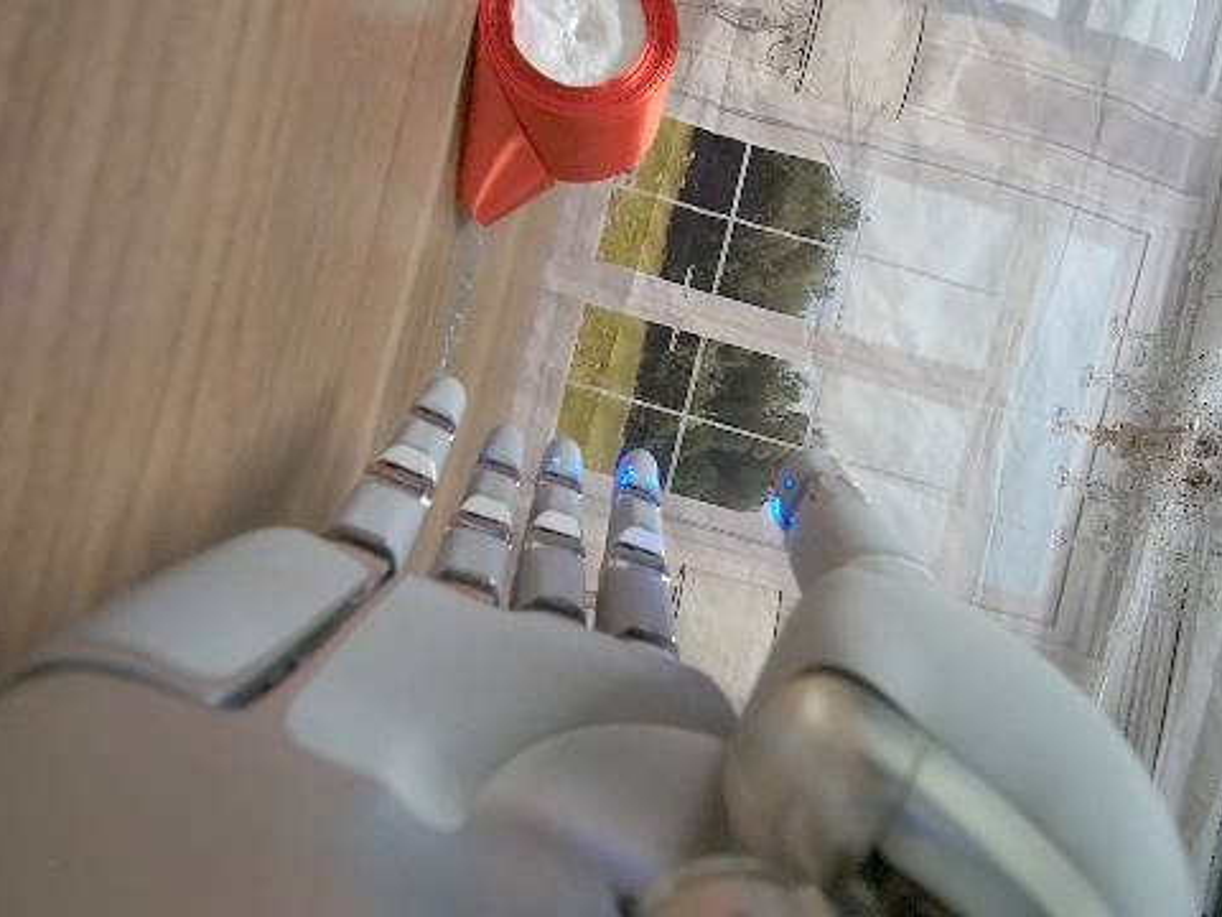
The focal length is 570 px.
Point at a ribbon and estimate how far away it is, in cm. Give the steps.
Location: (551, 131)
Edge pixels: (469, 112), (663, 112)
Apparent size = 663 - 469 = 194 px
True size ~ 8.7 cm
Distance = focal length * true size / apparent size = 570 * 8.7 / 194 = 25.6 cm
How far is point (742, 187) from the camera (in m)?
0.58
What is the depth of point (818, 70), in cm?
58.3
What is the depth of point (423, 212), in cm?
23.8
